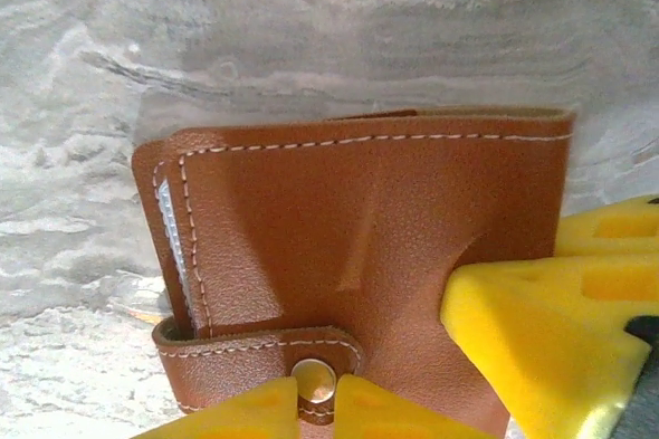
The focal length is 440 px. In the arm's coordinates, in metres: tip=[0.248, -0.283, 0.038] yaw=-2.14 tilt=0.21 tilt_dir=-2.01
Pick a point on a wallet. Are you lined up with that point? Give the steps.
Wallet: at (309, 240)
Spot straight below the gripper: (293, 334)
Gap right in the picture ≈ 0.001 m
Gap up in the picture ≈ 0.035 m
Picture right, in the arm's axes = (cos(yaw), sin(yaw)) = (cos(-2.14), sin(-2.14)) = (-0.539, -0.842)
Picture up, in the arm's axes = (-sin(yaw), cos(yaw)) = (0.842, -0.539)
Move = gap right × picture right + gap up × picture up = 0.001 × (-0.539, -0.842) + 0.035 × (0.842, -0.539) = (0.029, -0.020) m
Goal = tip + move = (0.248, -0.283) + (0.029, -0.020) = (0.277, -0.303) m
Length of the move = √(0.029² + (-0.020)²) = 0.035 m
Lined up (within 0.02 m)? 0.035 ≥ 0.02, so no
